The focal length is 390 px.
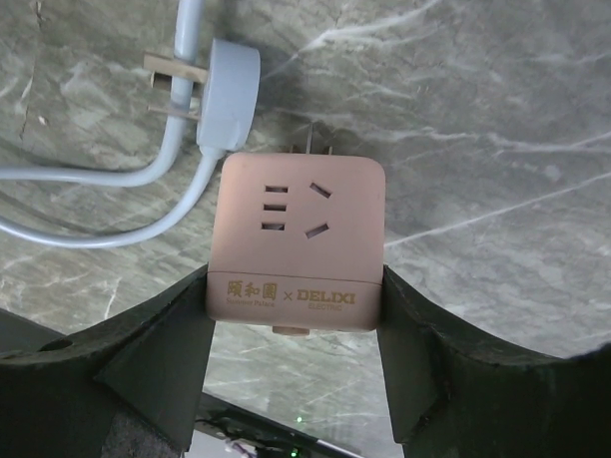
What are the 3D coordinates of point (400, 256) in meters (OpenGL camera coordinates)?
(0.052, -0.015, -0.213)

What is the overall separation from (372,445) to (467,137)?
415mm

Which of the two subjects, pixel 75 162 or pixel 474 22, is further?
pixel 75 162

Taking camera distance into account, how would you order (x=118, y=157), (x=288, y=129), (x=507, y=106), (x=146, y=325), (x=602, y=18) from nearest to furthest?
(x=146, y=325)
(x=602, y=18)
(x=507, y=106)
(x=288, y=129)
(x=118, y=157)

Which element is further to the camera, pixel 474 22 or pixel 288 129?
pixel 288 129

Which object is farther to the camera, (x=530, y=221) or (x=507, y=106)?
(x=530, y=221)

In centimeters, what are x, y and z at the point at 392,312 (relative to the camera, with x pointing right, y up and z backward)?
(2.5, -2.4, -11.2)

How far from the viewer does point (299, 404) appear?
396mm

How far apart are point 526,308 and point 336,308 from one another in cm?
16.1

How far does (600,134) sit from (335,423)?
376 millimetres

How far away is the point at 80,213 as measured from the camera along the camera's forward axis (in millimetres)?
233

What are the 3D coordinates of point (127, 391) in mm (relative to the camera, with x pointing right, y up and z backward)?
(-36, -33, -79)

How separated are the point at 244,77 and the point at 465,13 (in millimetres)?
74

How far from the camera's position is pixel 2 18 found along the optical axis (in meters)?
0.15

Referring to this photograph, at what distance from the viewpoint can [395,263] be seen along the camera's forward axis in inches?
8.56

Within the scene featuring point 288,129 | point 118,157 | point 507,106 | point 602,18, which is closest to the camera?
point 602,18

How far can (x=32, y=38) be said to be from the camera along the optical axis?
0.16m

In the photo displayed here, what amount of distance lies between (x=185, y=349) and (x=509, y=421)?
0.284 ft

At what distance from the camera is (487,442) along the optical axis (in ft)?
0.19

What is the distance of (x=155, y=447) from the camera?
9.2 centimetres

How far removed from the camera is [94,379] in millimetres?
67

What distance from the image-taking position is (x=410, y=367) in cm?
9.1

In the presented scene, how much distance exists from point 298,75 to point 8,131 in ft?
0.50
